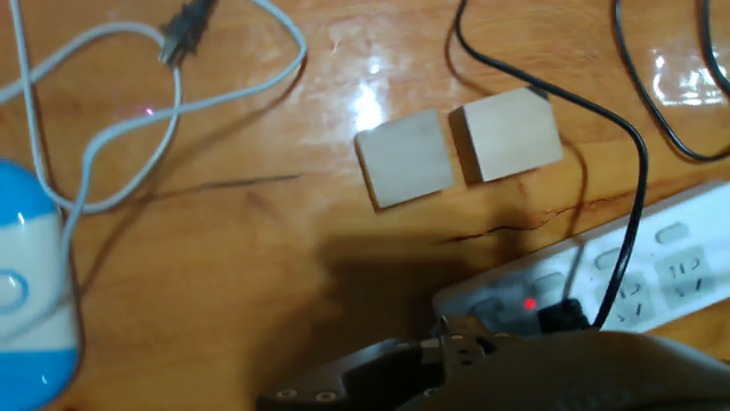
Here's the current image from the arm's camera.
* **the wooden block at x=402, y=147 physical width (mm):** 50
